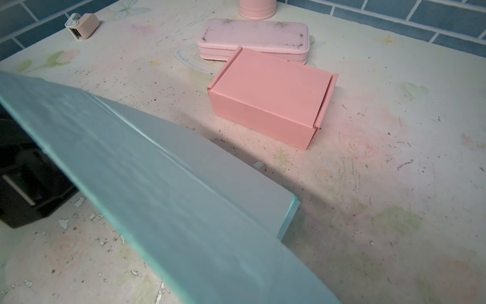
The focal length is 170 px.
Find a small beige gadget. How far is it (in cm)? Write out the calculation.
Position in the image: (81, 25)
Edge pixels: (71, 34), (92, 13)
Span in pixels = sqrt((92 - 71)^2 + (34 - 13)^2) = 30 px
Real span: about 6.4 cm
Distance from the camera = focal length * real span / span in pixels = 170 * 6.4 / 30 = 36.3 cm
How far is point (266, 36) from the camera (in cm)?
31.2
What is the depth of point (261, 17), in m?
0.396
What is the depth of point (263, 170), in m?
0.223
